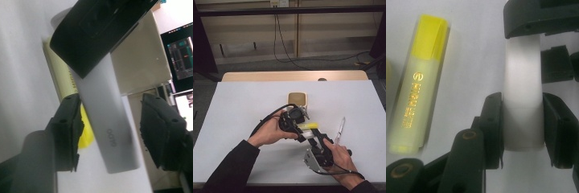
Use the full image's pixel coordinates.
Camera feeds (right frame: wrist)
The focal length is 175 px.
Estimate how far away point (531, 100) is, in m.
0.081
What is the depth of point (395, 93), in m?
0.153
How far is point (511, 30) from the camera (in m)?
0.078
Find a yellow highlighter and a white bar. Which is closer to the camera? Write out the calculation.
Yellow highlighter: pixel (419, 80), depth ~ 14.4 cm
White bar: pixel (522, 72), depth ~ 8.4 cm
Compare the depths: 8.4 < 14.4
Answer: white bar
